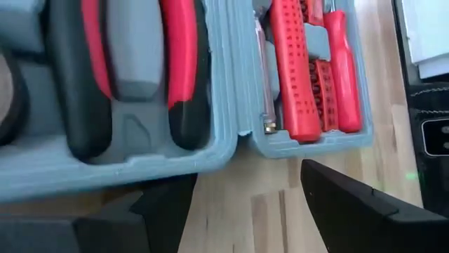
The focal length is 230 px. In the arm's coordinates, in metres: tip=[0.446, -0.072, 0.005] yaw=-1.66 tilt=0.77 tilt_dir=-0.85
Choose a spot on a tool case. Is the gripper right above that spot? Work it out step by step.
Tool case: at (41, 171)
Going straight down, the gripper lands at: (230, 168)
Error right in the image ≈ -0.078 m
Error up in the image ≈ -0.001 m
Image right, in the arm's axes = (cos(yaw), sin(yaw)) = (cos(-1.66), sin(-1.66)) = (-0.089, -0.996)
Image up, in the arm's axes = (-sin(yaw), cos(yaw)) = (0.996, -0.089)
Move = error right × image right + error up × image up = -0.078 × (-0.089, -0.996) + (-0.001) × (0.996, -0.089) = (0.006, 0.078) m
Goal = tip + move = (0.446, -0.072) + (0.006, 0.078) = (0.452, 0.006) m
Length of the move = √(0.006² + 0.078²) = 0.078 m
Lined up (within 0.02 m)? 0.078 ≥ 0.02, so no
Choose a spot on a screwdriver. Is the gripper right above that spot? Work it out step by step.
Screwdriver: at (342, 55)
Going straight down, the gripper lands at: (230, 168)
Error right in the image ≈ 0.066 m
Error up in the image ≈ 0.070 m
Image right, in the arm's axes = (cos(yaw), sin(yaw)) = (cos(-1.66), sin(-1.66)) = (-0.089, -0.996)
Image up, in the arm's axes = (-sin(yaw), cos(yaw)) = (0.996, -0.089)
Move = error right × image right + error up × image up = 0.066 × (-0.089, -0.996) + 0.070 × (0.996, -0.089) = (0.064, -0.072) m
Goal = tip + move = (0.446, -0.072) + (0.064, -0.072) = (0.510, -0.144) m
Length of the move = √(0.064² + (-0.072)²) = 0.096 m
Lined up (within 0.02 m)? 0.096 ≥ 0.02, so no
